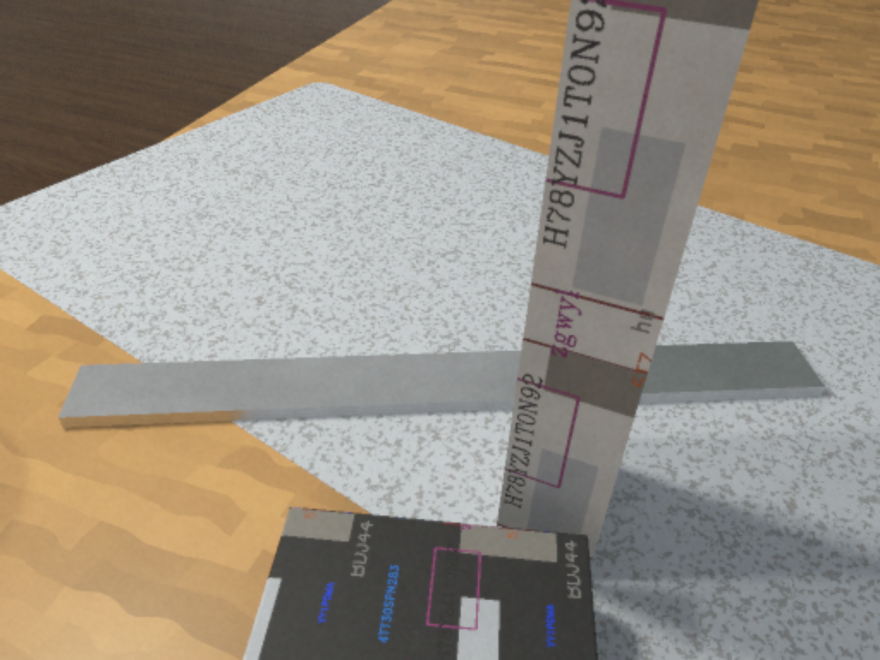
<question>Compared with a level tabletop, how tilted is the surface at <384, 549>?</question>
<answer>0°</answer>
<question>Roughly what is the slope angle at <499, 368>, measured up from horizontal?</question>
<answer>0°</answer>
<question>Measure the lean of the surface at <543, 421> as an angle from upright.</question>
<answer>0°</answer>
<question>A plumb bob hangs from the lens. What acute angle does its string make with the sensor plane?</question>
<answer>39°</answer>
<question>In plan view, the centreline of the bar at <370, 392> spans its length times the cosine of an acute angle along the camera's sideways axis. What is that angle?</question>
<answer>5°</answer>
